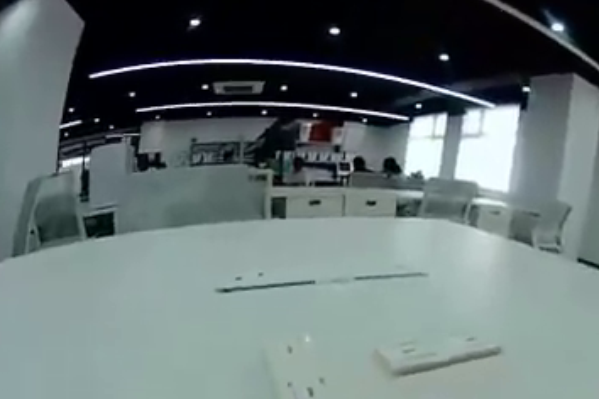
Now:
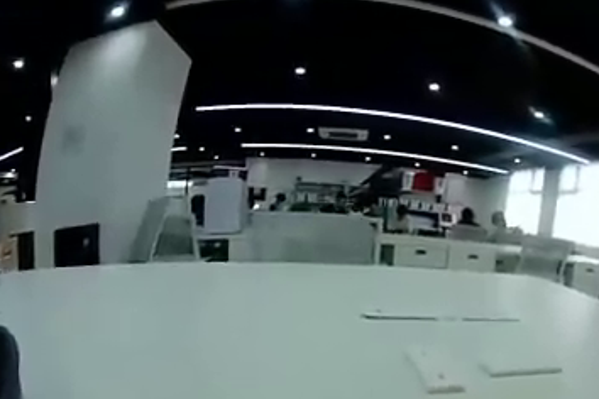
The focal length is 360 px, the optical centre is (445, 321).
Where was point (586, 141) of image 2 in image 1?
[493, 84]
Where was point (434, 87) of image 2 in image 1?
[334, 31]
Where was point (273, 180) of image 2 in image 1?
[167, 143]
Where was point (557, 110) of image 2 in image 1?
[464, 53]
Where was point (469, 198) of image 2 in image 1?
[368, 146]
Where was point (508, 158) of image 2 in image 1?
[409, 103]
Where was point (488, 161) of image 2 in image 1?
[388, 108]
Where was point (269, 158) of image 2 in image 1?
[165, 120]
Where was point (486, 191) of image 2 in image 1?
[386, 138]
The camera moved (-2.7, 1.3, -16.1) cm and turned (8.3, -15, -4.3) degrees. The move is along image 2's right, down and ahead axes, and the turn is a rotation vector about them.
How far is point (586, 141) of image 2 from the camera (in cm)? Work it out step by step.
Match in image 1: (493, 84)
Lens distortion: too large to triangulate
Estimated depth ≈ 492.2 cm
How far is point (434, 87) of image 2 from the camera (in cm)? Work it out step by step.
Match in image 1: (334, 31)
Lens distortion: too large to triangulate
Estimated depth ≈ 394.2 cm
